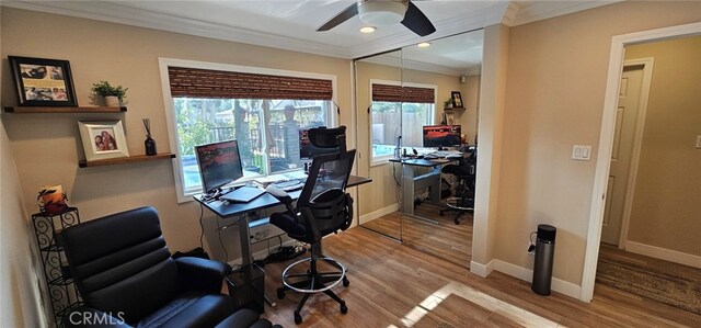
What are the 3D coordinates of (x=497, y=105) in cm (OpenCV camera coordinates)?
(126, -50, 248)

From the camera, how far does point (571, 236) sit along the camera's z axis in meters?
2.35

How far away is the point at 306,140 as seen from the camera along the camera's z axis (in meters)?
3.18

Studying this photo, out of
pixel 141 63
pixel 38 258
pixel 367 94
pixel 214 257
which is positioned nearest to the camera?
pixel 38 258

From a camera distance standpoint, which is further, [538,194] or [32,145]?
[538,194]

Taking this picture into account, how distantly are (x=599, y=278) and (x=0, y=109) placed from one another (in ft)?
15.3

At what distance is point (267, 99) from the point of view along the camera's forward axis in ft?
10.0

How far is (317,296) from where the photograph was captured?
247 cm

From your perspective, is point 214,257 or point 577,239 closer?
point 577,239

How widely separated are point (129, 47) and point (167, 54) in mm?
246

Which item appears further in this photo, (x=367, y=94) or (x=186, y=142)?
(x=367, y=94)

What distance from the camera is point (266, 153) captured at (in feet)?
10.6

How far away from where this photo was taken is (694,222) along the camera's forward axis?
8.98 ft

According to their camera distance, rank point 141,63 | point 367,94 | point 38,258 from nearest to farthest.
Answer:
point 38,258 → point 141,63 → point 367,94

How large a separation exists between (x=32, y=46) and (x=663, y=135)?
17.1 feet

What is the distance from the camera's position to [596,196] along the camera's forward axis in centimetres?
218

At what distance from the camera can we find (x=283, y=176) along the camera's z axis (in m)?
3.36

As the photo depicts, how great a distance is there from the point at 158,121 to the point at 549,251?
3.38 metres

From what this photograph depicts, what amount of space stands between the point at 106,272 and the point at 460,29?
305 centimetres

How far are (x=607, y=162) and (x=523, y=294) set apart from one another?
1216 millimetres

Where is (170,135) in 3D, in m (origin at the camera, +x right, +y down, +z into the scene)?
(-1.54, -0.24, 2.48)

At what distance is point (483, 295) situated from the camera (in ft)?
7.96

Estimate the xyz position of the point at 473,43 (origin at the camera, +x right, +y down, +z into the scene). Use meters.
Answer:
(1.30, -1.27, 3.07)
